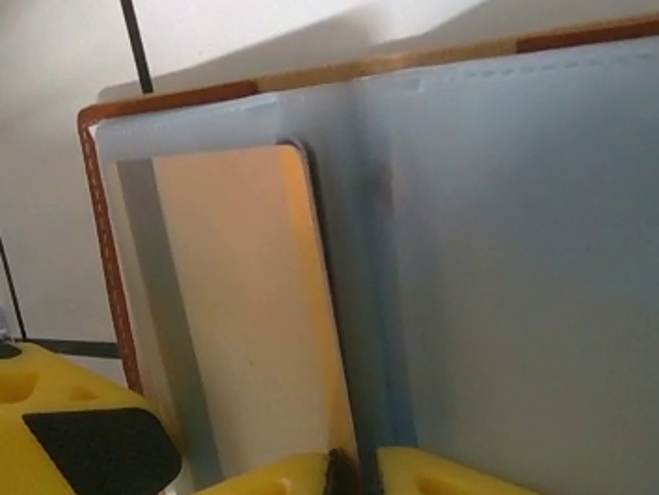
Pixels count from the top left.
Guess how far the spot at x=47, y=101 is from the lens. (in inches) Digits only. 6.5
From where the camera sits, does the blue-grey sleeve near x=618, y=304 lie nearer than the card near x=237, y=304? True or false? true
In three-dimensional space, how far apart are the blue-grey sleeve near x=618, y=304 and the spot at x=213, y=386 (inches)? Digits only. 2.7
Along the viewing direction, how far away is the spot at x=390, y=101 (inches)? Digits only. 3.1
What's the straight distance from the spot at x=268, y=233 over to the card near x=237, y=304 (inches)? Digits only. 0.6
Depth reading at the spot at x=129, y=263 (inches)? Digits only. 5.2
